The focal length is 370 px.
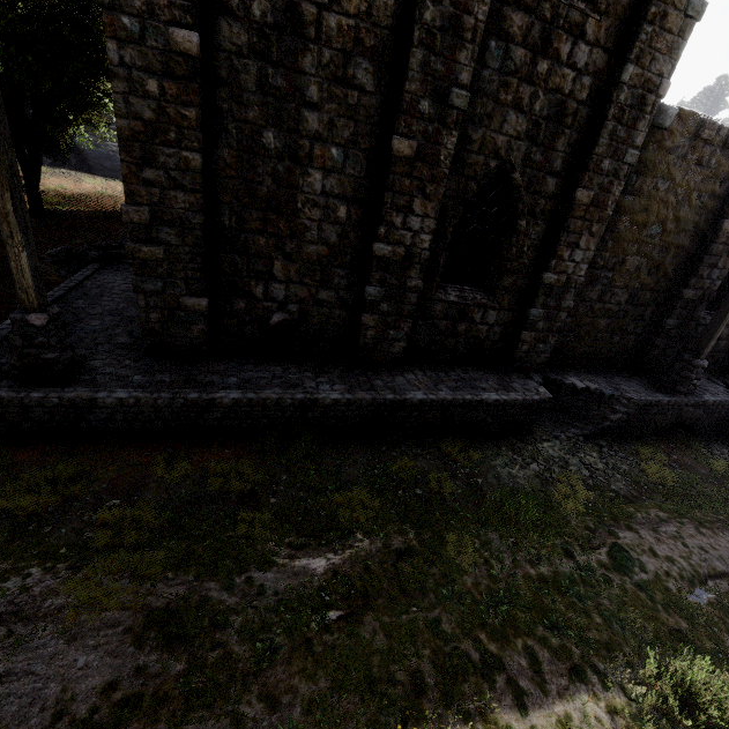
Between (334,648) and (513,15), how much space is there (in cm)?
1079

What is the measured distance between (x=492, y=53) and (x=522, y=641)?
32.9 ft

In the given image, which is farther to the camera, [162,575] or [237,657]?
[162,575]

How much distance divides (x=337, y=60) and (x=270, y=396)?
6281 mm

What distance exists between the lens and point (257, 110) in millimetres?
6696

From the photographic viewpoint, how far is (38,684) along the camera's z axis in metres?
3.71

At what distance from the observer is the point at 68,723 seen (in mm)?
3522

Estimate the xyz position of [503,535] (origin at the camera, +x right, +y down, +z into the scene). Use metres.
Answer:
(2.48, 3.07, 6.57)

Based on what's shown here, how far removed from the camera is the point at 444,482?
24.8 ft

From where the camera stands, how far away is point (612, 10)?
24.2 ft

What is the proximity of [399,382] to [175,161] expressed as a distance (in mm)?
6348

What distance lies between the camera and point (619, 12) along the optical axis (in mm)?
7414

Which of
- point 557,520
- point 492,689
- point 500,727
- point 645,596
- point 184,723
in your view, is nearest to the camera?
point 184,723

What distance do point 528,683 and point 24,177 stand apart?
77.6ft

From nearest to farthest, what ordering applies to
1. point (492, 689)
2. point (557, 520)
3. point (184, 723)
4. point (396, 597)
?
1. point (184, 723)
2. point (492, 689)
3. point (396, 597)
4. point (557, 520)

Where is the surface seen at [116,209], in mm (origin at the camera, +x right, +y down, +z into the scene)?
(-13494, -8390, 20237)

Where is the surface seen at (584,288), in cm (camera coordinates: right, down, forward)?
(627, -216, 1052)

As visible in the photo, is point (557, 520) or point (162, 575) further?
point (557, 520)

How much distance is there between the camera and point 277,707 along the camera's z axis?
393cm

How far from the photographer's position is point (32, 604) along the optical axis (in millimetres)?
4266

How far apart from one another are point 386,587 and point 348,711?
4.81 feet

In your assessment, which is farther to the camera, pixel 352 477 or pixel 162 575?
pixel 352 477
